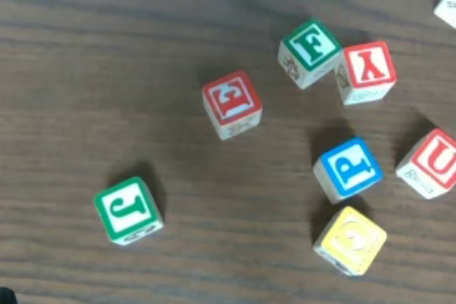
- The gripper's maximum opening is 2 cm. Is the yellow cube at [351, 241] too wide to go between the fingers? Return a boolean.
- true
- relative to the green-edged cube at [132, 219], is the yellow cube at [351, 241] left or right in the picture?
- right
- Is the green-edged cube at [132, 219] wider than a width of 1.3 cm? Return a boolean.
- true
